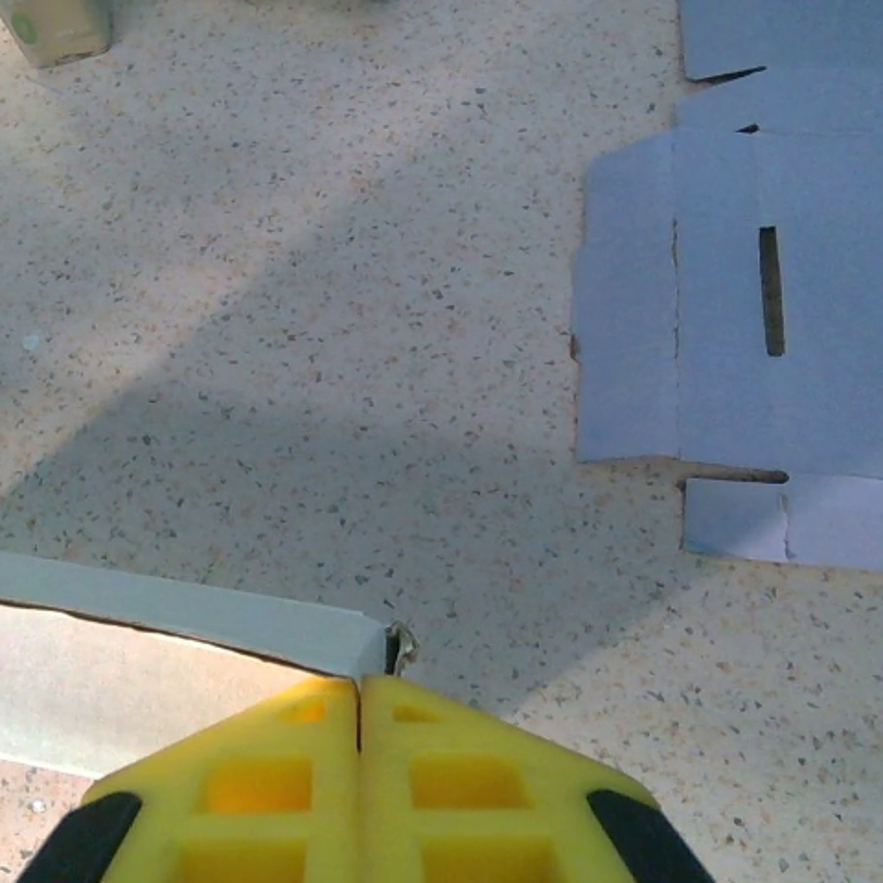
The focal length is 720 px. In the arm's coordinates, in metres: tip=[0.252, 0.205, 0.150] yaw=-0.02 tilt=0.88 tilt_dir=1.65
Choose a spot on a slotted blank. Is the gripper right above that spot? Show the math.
Slotted blank: at (790, 350)
Going straight down, the gripper lands at: (418, 746)
Gap right in the picture: about 0.129 m
Gap up in the picture: about 0.119 m
Picture right, in the arm's axes = (cos(yaw), sin(yaw)) = (cos(-0.02), sin(-0.02)) = (1.000, -0.020)
Picture up, in the arm's axes = (-sin(yaw), cos(yaw)) = (0.020, 1.000)
Move = gap right * picture right + gap up * picture up = 0.129 * (1.000, -0.020) + 0.119 * (0.020, 1.000) = (0.131, 0.116) m
Target = tip + move = (0.252, 0.205) + (0.131, 0.116) = (0.383, 0.321) m
Length of the move = sqrt(0.131^2 + 0.116^2) = 0.175 m
Lined up (within 0.02 m)? 0.175 >= 0.02, so no
